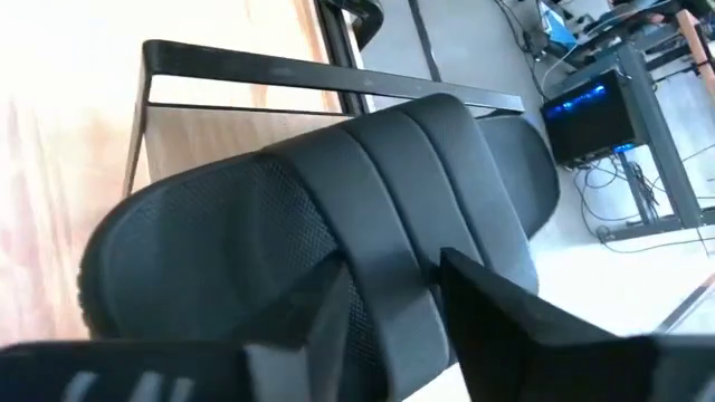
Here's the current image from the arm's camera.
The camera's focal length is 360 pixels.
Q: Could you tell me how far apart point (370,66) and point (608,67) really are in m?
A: 1.77 meters
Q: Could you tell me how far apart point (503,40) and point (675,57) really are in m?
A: 1.08 meters
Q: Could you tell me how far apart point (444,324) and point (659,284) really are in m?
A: 3.77 meters
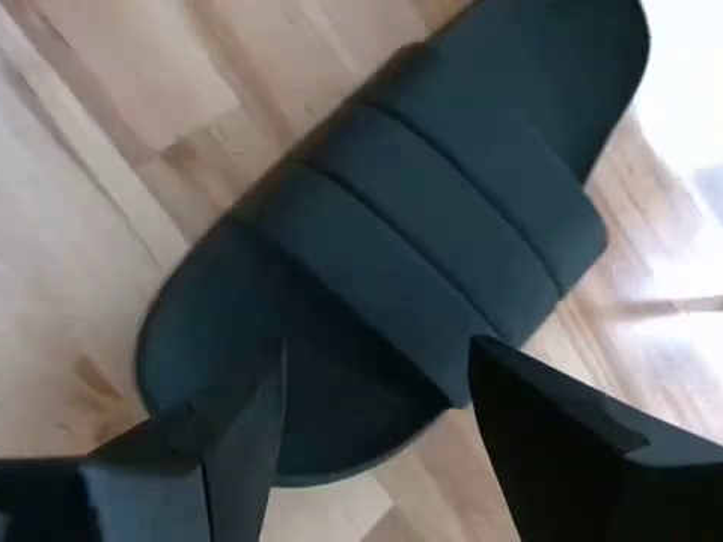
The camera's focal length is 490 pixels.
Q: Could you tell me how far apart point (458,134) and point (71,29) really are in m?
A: 0.13 meters
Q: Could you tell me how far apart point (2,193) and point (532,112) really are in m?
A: 0.19 meters
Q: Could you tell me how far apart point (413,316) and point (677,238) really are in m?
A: 0.19 meters
